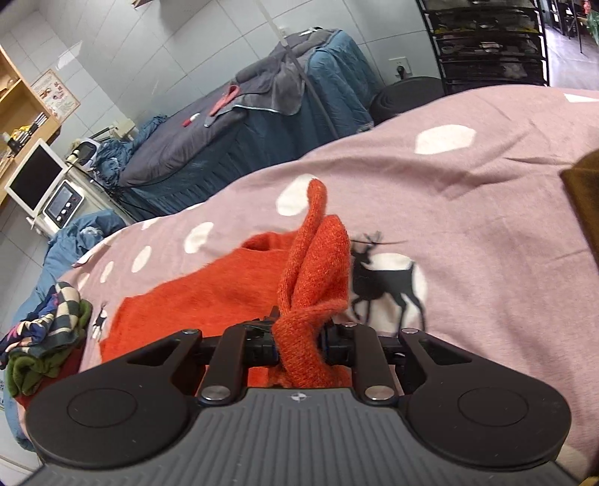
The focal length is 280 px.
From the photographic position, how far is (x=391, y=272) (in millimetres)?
210

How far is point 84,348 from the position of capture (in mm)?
466

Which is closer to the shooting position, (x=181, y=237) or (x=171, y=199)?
(x=181, y=237)

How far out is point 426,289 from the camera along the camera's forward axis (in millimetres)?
185

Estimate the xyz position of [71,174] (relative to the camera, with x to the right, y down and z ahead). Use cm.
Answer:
(-116.4, -35.8, 104.5)

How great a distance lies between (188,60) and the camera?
4.593 ft

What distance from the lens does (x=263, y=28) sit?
1090 mm

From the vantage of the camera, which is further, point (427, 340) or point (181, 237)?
point (181, 237)

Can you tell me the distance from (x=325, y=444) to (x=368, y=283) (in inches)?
7.14

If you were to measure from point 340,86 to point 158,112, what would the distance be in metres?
1.860

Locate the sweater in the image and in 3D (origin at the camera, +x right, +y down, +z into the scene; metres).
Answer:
(210,295), at (-0.103, 0.058, 0.307)

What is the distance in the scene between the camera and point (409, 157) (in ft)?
0.790

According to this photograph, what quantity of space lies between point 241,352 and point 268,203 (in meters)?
0.324

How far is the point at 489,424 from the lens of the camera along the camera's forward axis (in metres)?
0.039

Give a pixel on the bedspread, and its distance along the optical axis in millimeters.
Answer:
[486,186], 175 millimeters

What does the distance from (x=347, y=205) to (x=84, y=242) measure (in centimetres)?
96.0

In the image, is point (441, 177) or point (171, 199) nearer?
point (441, 177)

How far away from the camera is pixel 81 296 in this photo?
0.636 m

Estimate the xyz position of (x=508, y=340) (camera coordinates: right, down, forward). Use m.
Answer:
(0.120, 0.055, 0.122)
